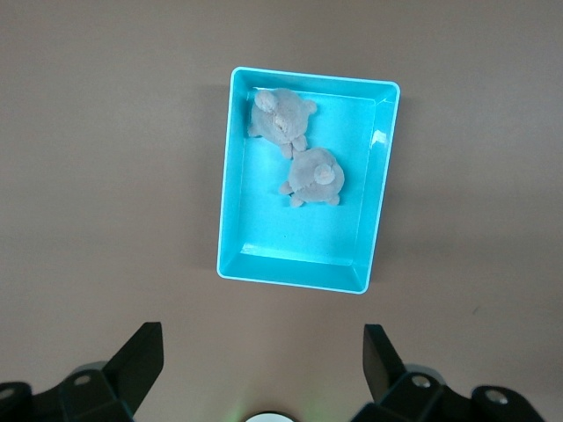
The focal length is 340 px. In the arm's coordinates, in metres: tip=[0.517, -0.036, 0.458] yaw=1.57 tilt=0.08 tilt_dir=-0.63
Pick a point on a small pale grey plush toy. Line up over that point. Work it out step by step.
Small pale grey plush toy: at (280, 113)
Where the gripper would land: (291, 209)
Gap right in the picture ≈ -0.012 m
Gap up in the picture ≈ 0.158 m
Picture right, in the arm's axes = (cos(yaw), sin(yaw)) = (cos(1.57), sin(1.57)) = (0.001, 1.000)
Picture up, in the arm's axes = (-sin(yaw), cos(yaw)) = (-1.000, 0.001)
Move = gap right × picture right + gap up × picture up = -0.012 × (0.001, 1.000) + 0.158 × (-1.000, 0.001) = (-0.158, -0.012) m
New position = tip + move = (0.517, -0.036) + (-0.158, -0.012) = (0.359, -0.048) m
Distance to move = √((-0.158)² + (-0.012)²) = 0.158 m
Already lined up (within 0.02 m)? 0.158 ≥ 0.02, so no
